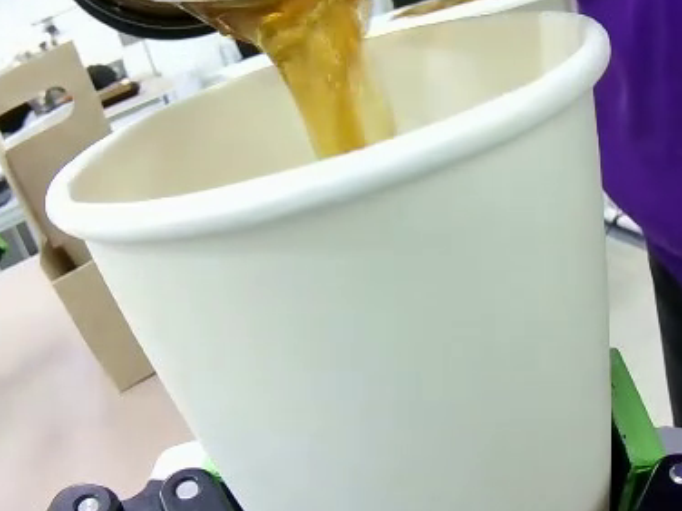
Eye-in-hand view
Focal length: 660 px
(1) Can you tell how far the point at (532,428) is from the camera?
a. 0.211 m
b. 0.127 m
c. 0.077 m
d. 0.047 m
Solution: c.
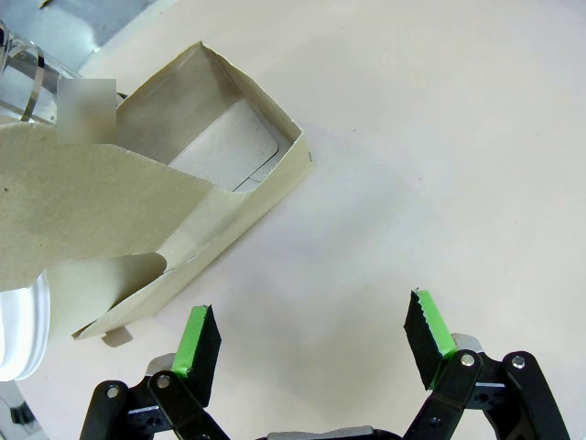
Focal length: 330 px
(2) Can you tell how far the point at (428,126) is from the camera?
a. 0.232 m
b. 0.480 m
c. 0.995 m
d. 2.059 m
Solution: a.
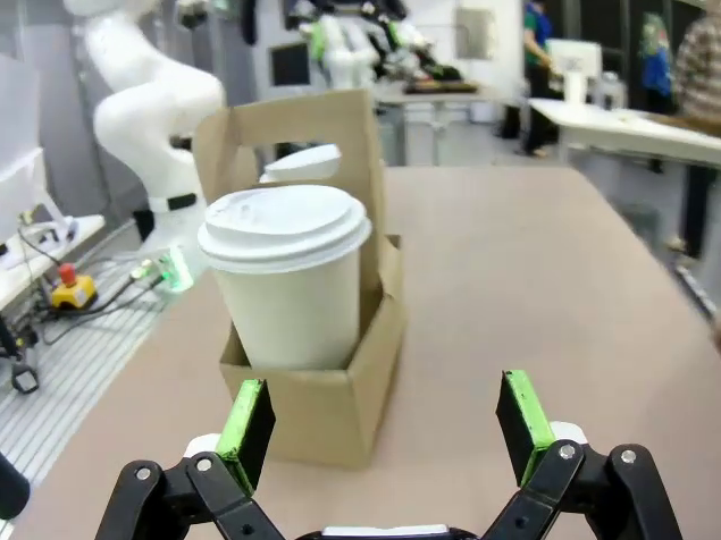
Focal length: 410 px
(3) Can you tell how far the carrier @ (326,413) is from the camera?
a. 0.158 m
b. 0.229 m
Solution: b.
